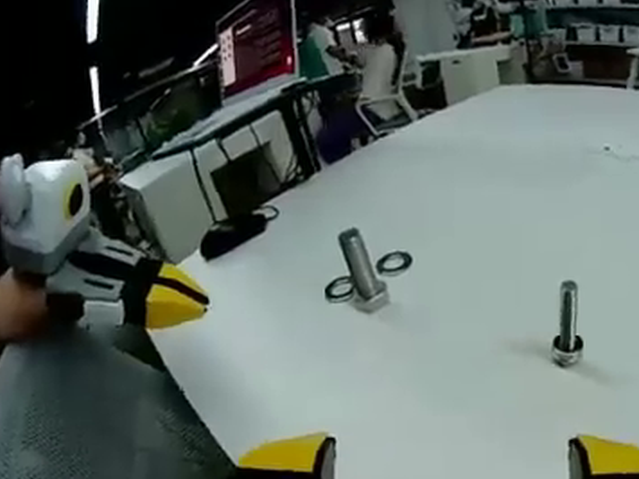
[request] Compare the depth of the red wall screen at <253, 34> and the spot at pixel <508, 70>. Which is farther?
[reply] spot at pixel <508, 70>
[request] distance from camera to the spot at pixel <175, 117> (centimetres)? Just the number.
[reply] 513
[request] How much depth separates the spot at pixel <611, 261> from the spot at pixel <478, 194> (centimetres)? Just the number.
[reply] 19
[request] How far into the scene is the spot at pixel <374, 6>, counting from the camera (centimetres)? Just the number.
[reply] 514
